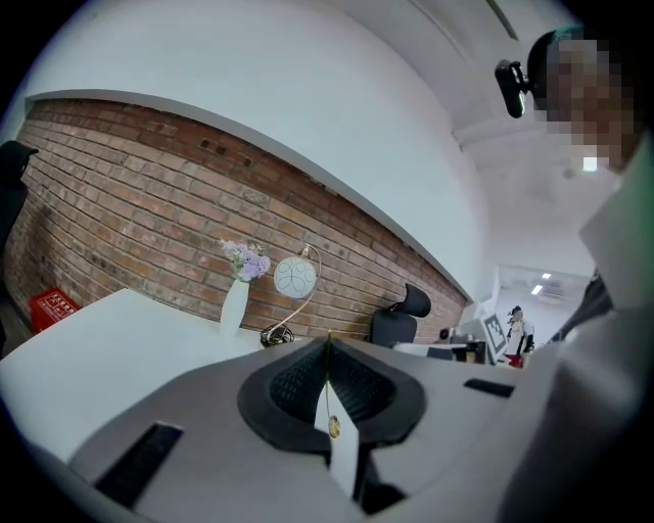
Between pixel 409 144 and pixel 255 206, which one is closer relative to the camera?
pixel 255 206

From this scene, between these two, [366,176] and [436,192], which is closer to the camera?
[366,176]

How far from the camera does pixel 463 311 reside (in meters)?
1.907

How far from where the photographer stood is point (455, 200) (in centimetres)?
104.9

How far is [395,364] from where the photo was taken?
0.063 m

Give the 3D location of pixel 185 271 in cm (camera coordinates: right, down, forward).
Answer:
(-52.1, 3.7, 45.1)

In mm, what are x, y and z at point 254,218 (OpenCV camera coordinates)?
(-277, -167, 552)

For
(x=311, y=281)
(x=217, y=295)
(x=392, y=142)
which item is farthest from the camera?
(x=392, y=142)

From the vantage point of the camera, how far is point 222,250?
1.671 feet

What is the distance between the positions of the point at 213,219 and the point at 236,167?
22.0 cm

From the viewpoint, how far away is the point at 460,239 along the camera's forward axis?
3.801 feet

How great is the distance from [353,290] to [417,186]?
705 millimetres

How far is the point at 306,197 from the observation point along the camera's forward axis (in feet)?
2.076

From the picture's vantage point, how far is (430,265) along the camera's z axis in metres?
1.167

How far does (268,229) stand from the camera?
0.580m

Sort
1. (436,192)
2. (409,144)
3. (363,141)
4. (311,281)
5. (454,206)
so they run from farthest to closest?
(454,206), (436,192), (409,144), (363,141), (311,281)

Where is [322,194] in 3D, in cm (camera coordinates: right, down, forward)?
(-2.0, -30.2, 66.4)

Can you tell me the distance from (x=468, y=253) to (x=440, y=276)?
1.585 feet

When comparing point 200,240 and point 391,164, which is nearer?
point 200,240

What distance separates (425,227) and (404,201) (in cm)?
25.5

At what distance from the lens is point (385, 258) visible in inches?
35.15

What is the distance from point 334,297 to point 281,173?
620 millimetres

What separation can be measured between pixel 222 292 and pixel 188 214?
1.054 ft
